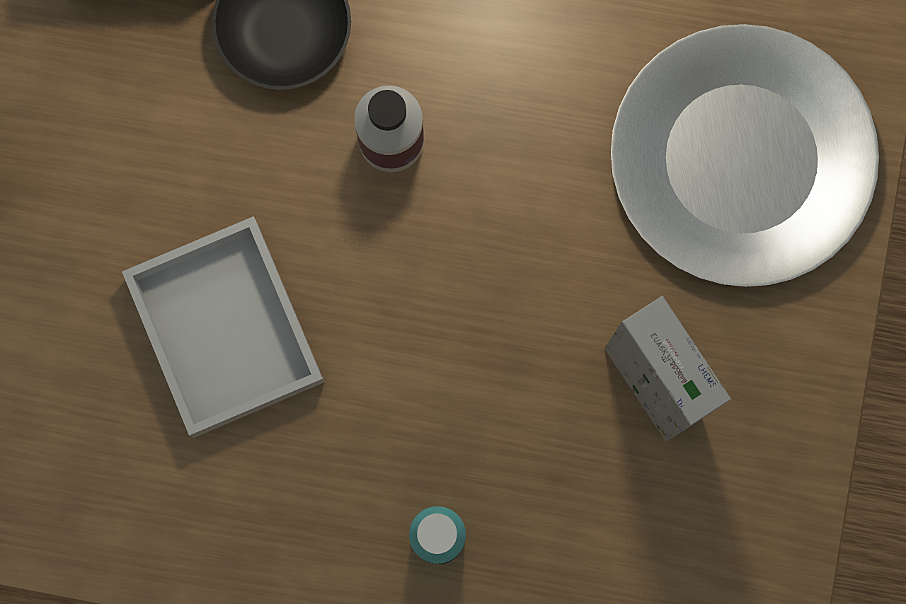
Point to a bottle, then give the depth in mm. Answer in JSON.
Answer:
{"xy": [389, 128], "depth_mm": 1524}

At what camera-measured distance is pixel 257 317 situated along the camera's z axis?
5.274 feet

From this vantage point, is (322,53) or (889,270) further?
(889,270)

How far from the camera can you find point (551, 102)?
1637 millimetres

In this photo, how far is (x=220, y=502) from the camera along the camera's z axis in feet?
5.213

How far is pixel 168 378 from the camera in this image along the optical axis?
1575 mm

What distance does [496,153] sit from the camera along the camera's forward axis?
1.631m

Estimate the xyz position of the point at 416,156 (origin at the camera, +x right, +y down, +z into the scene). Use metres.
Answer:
(-0.031, -0.122, 1.616)

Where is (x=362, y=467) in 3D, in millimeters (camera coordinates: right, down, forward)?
(-75, 136, 1593)

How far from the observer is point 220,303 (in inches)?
63.36

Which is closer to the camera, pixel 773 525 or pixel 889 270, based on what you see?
pixel 773 525

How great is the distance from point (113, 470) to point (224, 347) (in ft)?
0.446

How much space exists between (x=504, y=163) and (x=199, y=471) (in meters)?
0.362

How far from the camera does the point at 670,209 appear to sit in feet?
5.299

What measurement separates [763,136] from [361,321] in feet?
1.223

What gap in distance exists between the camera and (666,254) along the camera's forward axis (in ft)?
5.240

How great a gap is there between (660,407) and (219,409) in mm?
366
